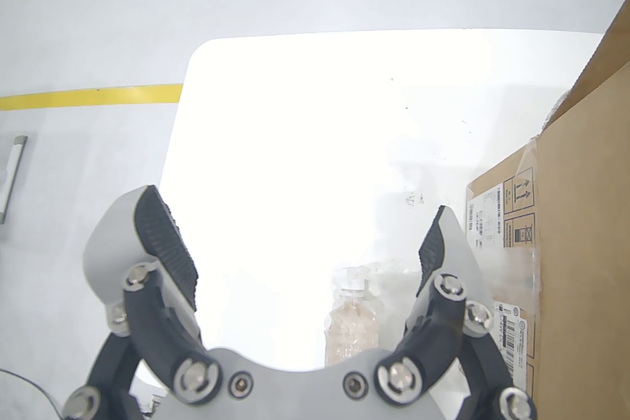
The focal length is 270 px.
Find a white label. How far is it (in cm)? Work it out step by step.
Location: (484, 212)
Opposite edges: (484, 193), (485, 247)
Apparent size = sqrt((485 - 484)^2 + (247 - 193)^2) = 54 px
Physical size: about 5.6 cm
Depth = focal length * physical size / apparent size = 270 * 5.6 / 54 = 28.0 cm
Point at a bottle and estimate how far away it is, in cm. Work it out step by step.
Location: (352, 328)
Opposite edges: (326, 322), (377, 322)
Apparent size = 377 - 326 = 51 px
Physical size: about 6.2 cm
Depth = focal length * physical size / apparent size = 270 * 6.2 / 51 = 32.8 cm
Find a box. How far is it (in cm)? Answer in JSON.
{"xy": [588, 222], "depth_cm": 14.0}
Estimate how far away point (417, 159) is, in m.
0.389
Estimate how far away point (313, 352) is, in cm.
35.3
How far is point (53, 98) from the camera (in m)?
1.418
